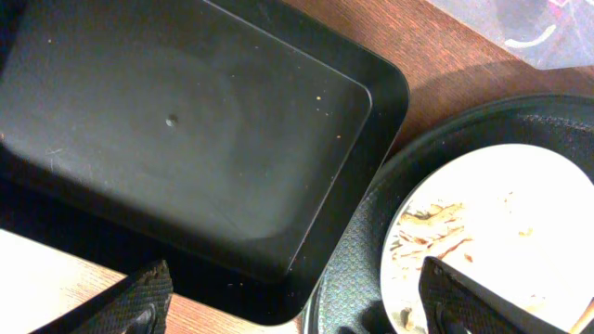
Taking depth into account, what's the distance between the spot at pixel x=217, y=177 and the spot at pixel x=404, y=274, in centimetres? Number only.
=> 16.2
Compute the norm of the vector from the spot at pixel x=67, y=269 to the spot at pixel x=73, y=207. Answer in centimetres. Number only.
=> 4.9
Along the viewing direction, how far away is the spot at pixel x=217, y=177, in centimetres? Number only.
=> 21.9
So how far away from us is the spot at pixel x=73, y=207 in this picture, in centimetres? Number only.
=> 21.2
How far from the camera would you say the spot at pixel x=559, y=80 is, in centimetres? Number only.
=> 23.7
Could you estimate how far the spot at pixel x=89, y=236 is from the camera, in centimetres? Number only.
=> 19.8
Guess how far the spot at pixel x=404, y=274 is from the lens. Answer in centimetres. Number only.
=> 23.5
